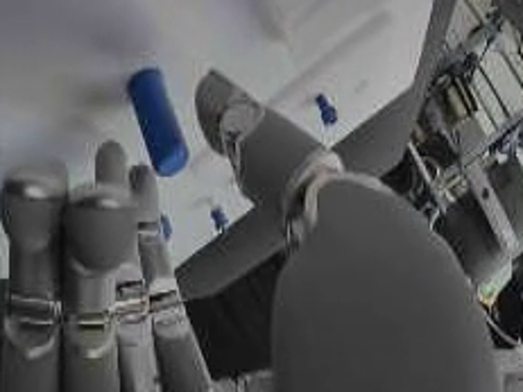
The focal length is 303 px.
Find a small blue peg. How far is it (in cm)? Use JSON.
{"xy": [155, 114], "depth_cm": 11.8}
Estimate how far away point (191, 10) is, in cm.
12.1
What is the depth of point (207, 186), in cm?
26.9
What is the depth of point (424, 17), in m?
0.194
